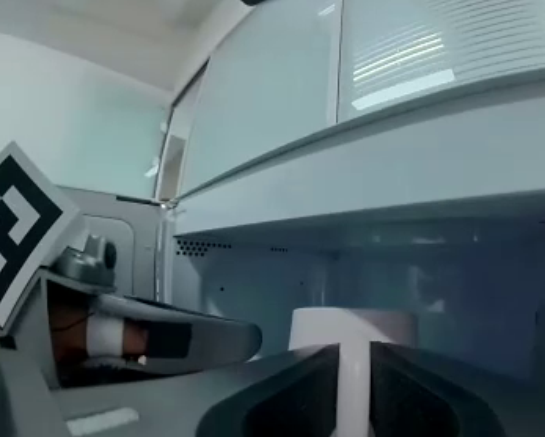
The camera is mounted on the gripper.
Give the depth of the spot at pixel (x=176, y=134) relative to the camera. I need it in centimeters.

Its depth is about 253.3 centimeters.

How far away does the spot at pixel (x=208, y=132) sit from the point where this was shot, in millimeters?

Roughly 1374 millimeters from the viewpoint.

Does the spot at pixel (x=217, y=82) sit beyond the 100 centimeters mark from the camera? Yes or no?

Yes

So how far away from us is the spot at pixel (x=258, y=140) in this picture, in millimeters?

Roughly 917 millimeters.

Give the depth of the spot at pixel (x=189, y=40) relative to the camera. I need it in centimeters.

About 247.3 centimeters from the camera.

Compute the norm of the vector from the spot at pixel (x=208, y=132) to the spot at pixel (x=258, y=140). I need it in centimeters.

Around 58.4 centimeters.

